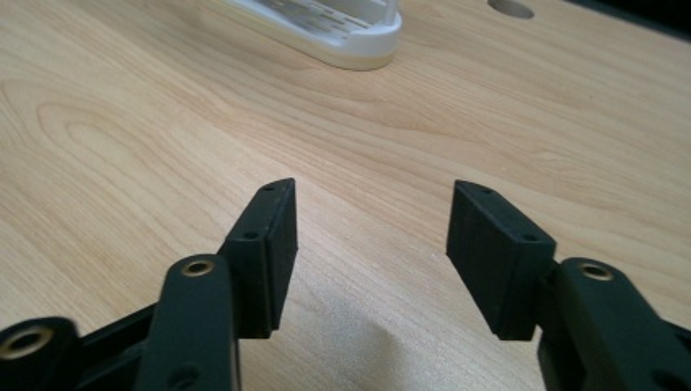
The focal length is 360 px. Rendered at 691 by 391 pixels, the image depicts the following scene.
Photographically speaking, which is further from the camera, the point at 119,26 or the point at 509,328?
the point at 119,26

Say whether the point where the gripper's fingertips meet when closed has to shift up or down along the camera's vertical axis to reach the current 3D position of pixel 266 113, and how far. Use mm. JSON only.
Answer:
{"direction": "up", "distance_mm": 52}

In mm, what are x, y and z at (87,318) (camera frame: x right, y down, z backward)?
(-84, 40, -115)

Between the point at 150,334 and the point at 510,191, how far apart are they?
17.9 cm

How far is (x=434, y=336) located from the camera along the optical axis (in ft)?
0.424

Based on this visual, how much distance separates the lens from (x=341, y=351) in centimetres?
12.1

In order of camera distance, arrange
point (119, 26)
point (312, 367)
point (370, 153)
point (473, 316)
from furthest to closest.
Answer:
1. point (119, 26)
2. point (370, 153)
3. point (473, 316)
4. point (312, 367)

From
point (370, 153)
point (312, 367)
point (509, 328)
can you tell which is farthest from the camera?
point (370, 153)

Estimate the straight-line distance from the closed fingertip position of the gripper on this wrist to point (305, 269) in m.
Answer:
0.042

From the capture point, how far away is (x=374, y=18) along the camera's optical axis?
25.7cm

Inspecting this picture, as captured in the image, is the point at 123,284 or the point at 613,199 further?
the point at 613,199

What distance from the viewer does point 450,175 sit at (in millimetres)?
188

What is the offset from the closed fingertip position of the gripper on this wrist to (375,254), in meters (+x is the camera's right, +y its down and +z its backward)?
(0.004, 0.018, -0.035)

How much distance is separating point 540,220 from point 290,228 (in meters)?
0.138

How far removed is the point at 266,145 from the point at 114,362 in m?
0.132

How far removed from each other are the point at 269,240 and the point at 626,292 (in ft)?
0.215

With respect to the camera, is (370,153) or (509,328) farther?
(370,153)

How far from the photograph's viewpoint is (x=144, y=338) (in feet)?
0.215

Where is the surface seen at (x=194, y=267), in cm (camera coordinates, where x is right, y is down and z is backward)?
(-2.9, 1.4, -6.9)

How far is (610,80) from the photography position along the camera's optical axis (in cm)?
29.5

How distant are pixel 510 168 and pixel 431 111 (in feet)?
0.195

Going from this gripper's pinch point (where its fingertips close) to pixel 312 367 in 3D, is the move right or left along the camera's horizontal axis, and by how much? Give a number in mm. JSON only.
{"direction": "left", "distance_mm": 20}

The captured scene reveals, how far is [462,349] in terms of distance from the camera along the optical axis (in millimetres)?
127

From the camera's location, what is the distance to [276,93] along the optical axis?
0.689ft

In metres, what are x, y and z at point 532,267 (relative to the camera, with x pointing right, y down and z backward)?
(0.039, 0.015, -0.073)

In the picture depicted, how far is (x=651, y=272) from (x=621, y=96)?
0.581ft

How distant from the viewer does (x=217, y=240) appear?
0.462 feet
